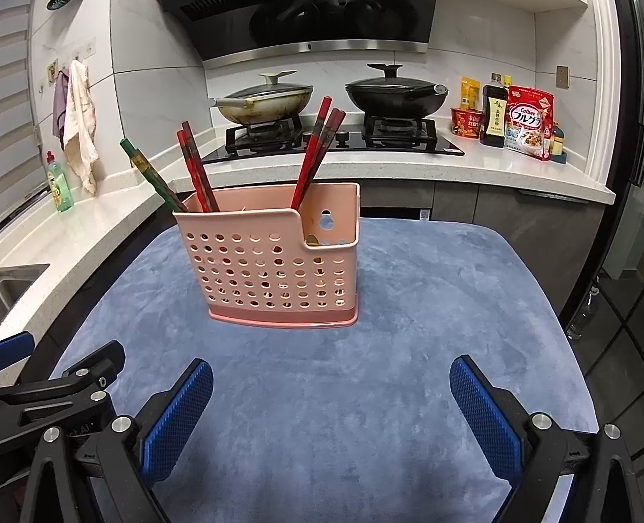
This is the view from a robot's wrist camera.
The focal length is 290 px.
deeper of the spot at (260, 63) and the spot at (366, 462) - The spot at (260, 63)
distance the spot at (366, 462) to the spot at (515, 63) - 57 in
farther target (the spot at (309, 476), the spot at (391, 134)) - The spot at (391, 134)
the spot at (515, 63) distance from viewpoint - 33 in
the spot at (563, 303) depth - 32 in
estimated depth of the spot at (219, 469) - 8 in
